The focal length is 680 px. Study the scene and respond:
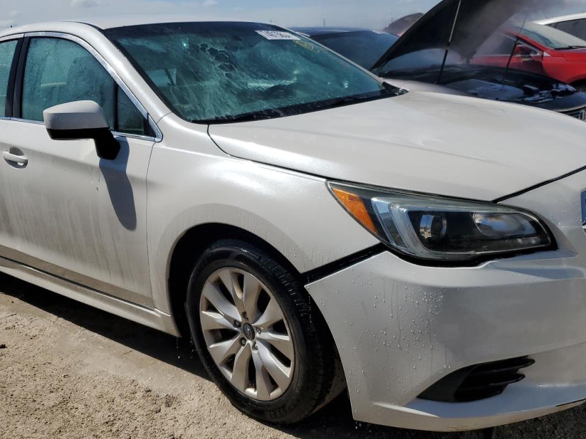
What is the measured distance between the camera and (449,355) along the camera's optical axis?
2.10 meters

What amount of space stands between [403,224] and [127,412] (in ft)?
5.08

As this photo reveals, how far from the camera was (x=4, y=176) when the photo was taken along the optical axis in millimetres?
3529

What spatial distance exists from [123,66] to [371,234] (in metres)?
1.50

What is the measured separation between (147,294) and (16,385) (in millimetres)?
866

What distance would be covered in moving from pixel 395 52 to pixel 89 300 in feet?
11.3

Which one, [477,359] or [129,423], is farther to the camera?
[129,423]

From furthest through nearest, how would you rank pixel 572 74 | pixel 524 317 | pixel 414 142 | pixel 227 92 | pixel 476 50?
pixel 572 74, pixel 476 50, pixel 227 92, pixel 414 142, pixel 524 317

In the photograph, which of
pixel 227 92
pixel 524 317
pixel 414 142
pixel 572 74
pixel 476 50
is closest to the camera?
pixel 524 317

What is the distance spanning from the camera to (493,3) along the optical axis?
5.12 m

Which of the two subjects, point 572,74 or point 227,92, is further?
point 572,74

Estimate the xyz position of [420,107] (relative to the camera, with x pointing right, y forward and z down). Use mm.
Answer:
(591, 3184, -523)

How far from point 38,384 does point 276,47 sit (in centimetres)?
207

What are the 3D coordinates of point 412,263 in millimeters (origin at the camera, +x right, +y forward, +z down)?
(369, 2110, 137)

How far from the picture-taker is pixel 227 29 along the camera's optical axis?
3.58 metres

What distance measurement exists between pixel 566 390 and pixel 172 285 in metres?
1.55

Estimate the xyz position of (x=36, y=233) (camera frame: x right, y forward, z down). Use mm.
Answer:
(-1305, 3450, 72)

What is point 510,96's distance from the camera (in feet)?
19.0

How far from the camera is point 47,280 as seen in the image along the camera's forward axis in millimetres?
3578

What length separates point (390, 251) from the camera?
2136 mm

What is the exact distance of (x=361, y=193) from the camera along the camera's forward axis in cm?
222

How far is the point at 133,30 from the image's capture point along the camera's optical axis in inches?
129

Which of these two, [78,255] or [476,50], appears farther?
[476,50]
